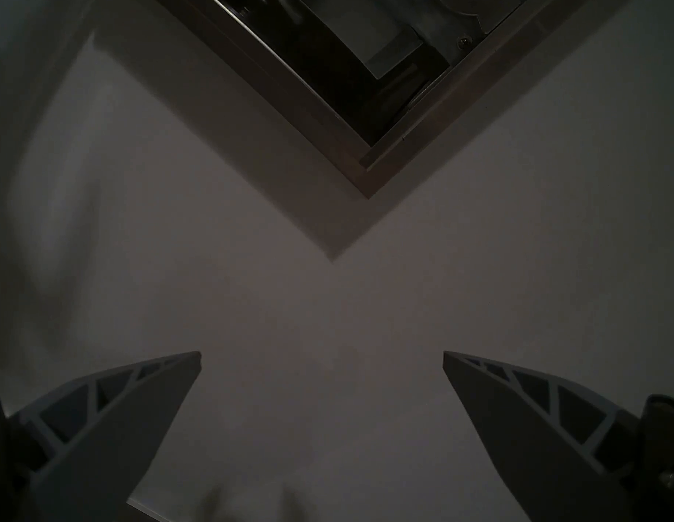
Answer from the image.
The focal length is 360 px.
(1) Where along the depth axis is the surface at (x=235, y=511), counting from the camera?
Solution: 611 millimeters
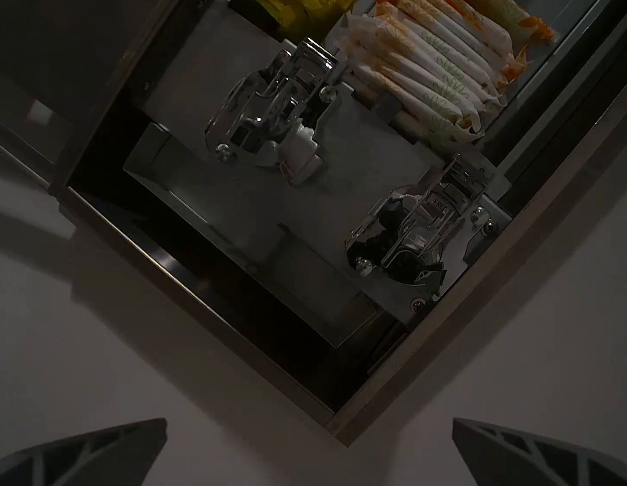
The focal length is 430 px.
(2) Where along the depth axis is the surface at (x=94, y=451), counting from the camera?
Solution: 74 millimeters
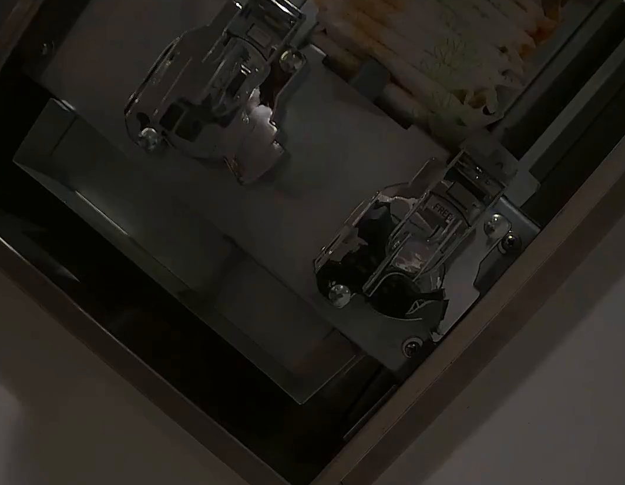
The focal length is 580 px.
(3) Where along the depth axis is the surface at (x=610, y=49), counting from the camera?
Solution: 293 millimeters
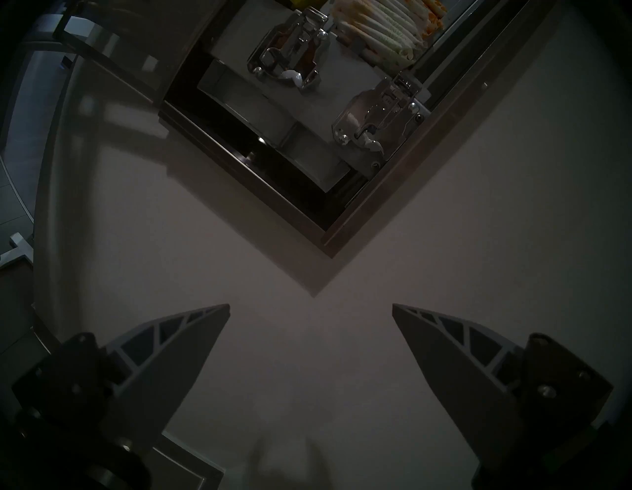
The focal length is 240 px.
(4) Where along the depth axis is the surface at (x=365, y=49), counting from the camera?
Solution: 236 millimeters
